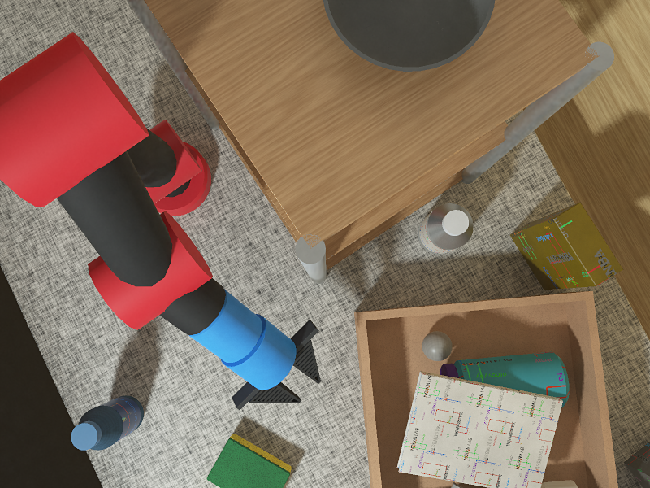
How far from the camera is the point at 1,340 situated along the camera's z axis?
44.62 inches

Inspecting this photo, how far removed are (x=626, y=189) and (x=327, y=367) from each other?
0.527 metres

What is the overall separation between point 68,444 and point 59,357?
0.381 meters

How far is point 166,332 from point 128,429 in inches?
5.41

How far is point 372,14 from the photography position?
0.467 m

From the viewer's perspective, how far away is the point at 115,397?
88.0 centimetres

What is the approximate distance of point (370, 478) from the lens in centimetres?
86.2

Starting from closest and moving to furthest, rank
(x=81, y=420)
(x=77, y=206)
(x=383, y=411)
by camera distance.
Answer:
(x=77, y=206) → (x=81, y=420) → (x=383, y=411)

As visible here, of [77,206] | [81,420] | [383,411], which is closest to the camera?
[77,206]

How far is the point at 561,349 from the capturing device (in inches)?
34.70

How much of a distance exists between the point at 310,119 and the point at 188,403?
54.5 centimetres

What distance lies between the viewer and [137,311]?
0.579 metres

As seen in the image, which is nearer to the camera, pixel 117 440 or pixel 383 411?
pixel 117 440

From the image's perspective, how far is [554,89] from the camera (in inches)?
20.91

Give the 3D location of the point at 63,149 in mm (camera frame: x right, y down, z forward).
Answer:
(-158, -57, 390)

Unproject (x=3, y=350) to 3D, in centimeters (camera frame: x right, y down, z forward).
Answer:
(-55.9, 18.6, 112.4)

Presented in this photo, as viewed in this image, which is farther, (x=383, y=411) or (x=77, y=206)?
(x=383, y=411)

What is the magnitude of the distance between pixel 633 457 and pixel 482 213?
1.253 feet

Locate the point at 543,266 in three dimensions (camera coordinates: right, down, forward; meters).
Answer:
(0.284, 0.029, 0.842)

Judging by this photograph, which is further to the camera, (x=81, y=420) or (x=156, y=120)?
(x=156, y=120)

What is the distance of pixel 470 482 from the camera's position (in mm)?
798

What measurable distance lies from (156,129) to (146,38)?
0.222m

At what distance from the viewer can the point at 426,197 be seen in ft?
2.926
